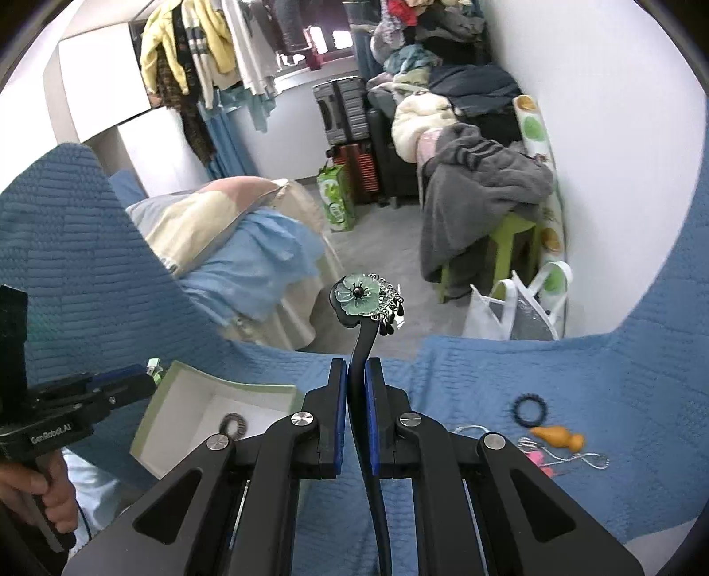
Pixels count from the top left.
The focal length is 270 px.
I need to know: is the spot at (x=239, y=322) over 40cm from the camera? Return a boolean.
true

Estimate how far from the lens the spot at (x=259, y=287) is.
It's about 60.1cm away.

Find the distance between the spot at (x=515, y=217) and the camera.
The spot at (x=515, y=217) sits about 56.0cm away.

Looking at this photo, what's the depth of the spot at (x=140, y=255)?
Around 32.6cm.

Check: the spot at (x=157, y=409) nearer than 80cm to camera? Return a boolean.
true

